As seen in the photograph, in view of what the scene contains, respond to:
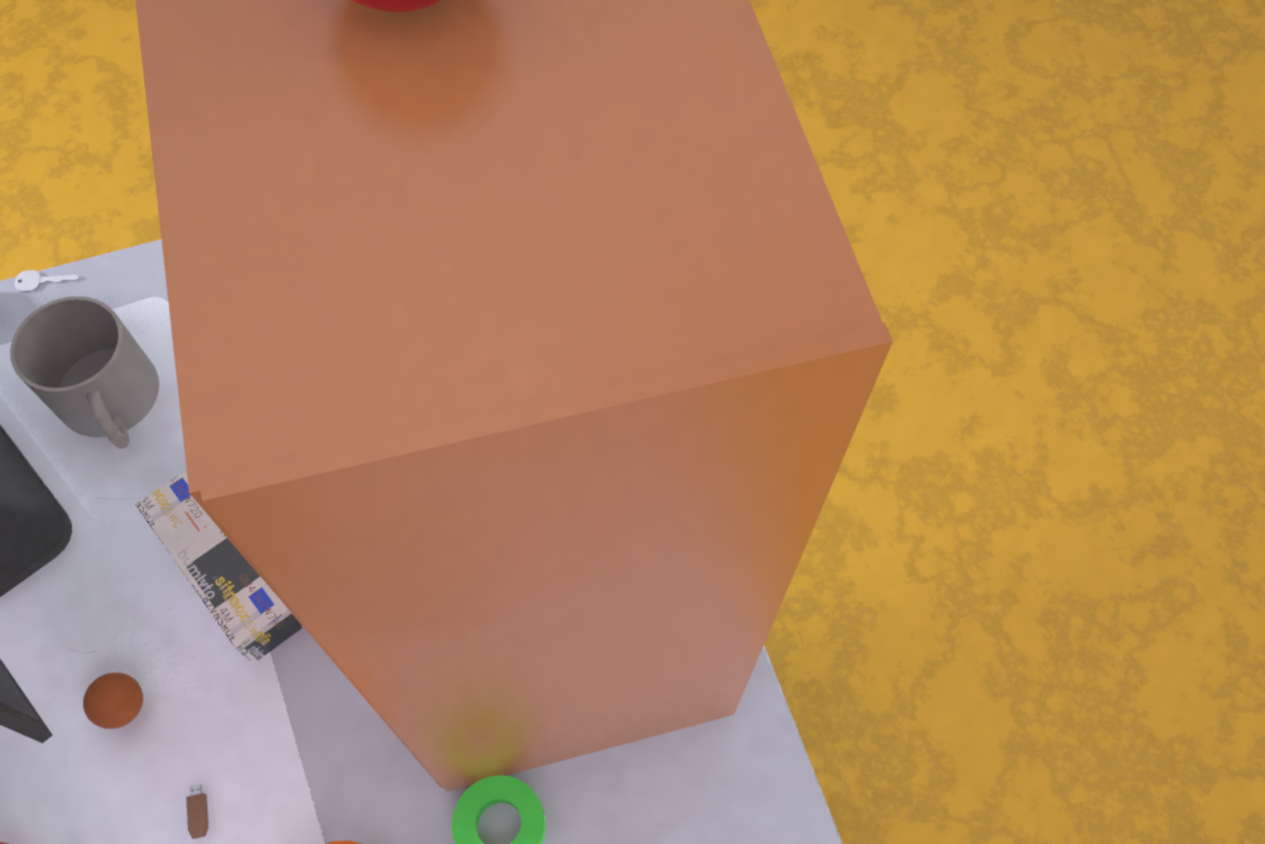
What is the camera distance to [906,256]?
180.3 cm

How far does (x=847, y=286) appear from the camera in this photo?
1.248ft

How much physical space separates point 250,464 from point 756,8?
72.88 inches

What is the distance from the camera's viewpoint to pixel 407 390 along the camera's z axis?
1.186ft

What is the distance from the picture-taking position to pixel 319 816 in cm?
83.3

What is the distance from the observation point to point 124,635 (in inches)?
34.90

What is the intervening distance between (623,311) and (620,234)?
30mm

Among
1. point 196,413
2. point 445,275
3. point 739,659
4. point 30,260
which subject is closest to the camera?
point 196,413

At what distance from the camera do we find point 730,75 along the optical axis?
418mm

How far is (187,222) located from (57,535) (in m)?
0.621

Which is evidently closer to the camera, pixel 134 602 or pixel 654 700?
pixel 654 700

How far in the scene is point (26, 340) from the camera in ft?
3.008

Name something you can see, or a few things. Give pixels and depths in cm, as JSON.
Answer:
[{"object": "mug", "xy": [75, 356], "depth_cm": 97.8}]

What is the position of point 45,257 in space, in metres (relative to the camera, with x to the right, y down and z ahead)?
(-0.889, -0.249, 1.782)

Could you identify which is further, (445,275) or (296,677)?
(296,677)

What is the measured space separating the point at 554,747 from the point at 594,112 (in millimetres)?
514

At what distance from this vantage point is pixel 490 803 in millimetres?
831

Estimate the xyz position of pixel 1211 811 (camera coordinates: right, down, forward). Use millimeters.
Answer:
(714, 481, 1450)
